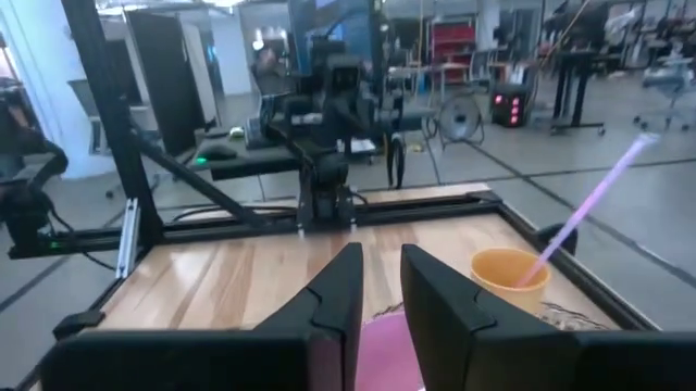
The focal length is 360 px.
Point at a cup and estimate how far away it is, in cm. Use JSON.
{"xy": [501, 265], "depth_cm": 41.1}
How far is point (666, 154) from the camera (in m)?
3.463
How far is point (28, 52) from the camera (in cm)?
296.6
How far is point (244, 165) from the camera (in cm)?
102.3
